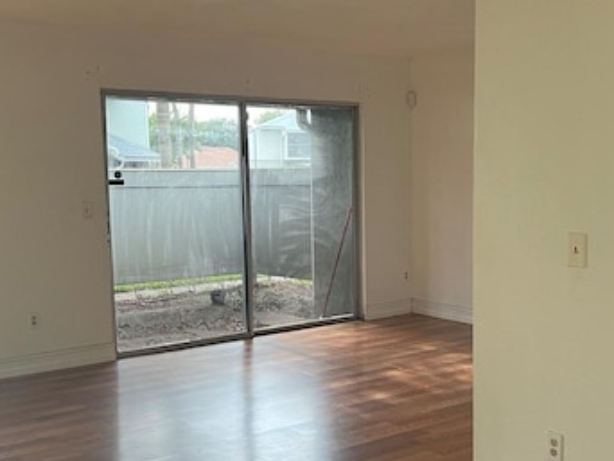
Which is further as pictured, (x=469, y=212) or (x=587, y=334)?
(x=469, y=212)

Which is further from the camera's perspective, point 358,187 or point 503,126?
point 358,187

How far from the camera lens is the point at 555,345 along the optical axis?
294 centimetres

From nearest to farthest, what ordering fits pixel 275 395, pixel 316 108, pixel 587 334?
pixel 587 334 → pixel 275 395 → pixel 316 108

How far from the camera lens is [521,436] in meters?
3.08

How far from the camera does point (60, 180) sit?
5948mm

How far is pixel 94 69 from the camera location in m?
6.04

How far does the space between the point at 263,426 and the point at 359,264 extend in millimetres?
3221

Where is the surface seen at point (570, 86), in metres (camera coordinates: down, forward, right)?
(-0.50, 2.83, 0.92)

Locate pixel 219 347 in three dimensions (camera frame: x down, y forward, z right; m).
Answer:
(0.94, 6.64, -0.69)

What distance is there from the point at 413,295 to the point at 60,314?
3.40m

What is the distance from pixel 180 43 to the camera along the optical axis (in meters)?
6.36

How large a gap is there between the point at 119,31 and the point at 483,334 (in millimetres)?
3984

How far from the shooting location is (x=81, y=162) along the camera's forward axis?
603cm

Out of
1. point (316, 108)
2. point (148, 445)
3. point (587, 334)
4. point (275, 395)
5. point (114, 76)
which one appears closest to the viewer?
point (587, 334)

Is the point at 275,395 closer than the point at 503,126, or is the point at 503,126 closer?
the point at 503,126

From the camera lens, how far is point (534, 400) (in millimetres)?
3032

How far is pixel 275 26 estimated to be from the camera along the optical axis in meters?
5.87

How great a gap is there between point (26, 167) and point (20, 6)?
1137 mm

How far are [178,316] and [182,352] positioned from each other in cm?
34

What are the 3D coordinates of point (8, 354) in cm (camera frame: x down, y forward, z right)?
(86, 582, -206)

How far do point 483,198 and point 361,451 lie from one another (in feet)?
5.15

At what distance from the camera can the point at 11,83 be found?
5722 mm
